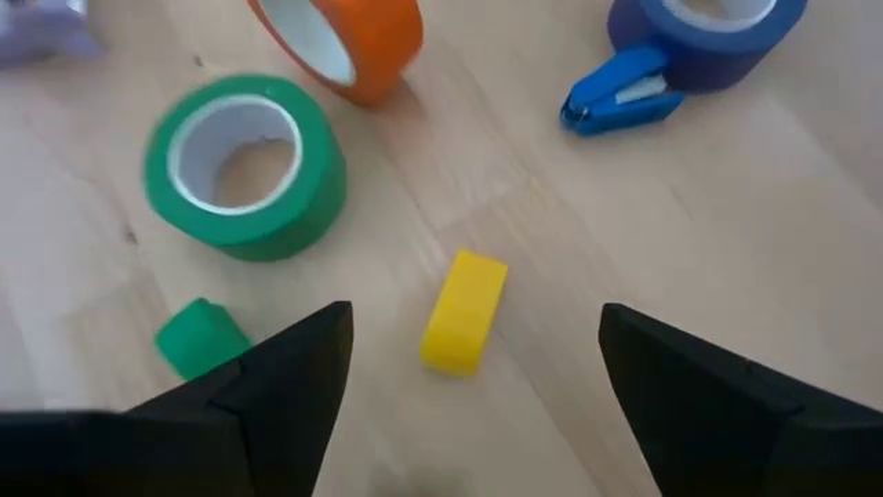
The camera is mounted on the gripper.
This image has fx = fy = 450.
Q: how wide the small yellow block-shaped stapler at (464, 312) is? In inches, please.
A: 0.7 inches
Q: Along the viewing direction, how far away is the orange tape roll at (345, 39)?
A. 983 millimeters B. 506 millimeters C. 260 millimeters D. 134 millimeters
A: D.
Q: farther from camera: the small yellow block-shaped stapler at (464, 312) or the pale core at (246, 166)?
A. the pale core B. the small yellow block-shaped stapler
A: A.
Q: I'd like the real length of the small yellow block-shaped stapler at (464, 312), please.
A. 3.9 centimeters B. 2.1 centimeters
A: A.
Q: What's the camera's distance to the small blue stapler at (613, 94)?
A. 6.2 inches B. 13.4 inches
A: A.
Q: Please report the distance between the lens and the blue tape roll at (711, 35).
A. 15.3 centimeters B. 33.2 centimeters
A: A.
